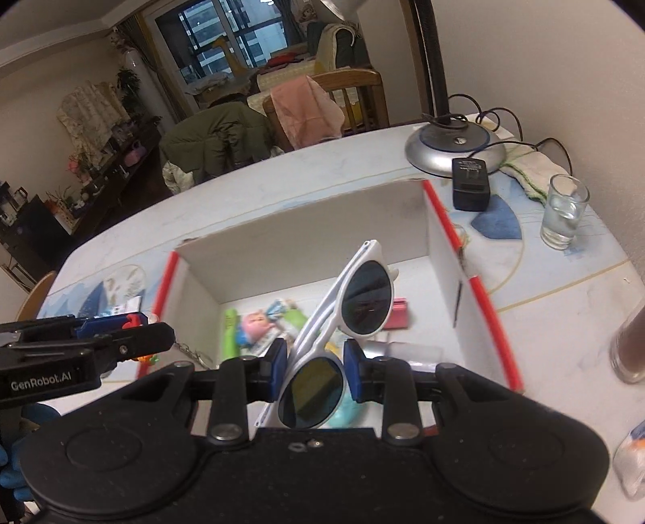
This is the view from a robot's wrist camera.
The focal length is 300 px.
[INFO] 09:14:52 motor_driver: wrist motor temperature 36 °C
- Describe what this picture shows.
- A black gripper holds white-framed sunglasses over an open white box of small items on a marble-patterned table, with chairs and a window in the room behind.
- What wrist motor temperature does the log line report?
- The log line reports a wrist motor temperature of 36 °C.
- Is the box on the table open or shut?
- Open
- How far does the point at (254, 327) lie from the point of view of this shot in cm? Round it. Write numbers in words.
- Thirty-one centimetres.
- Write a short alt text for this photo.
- Robot gripper holding white sunglasses above a box on a table.
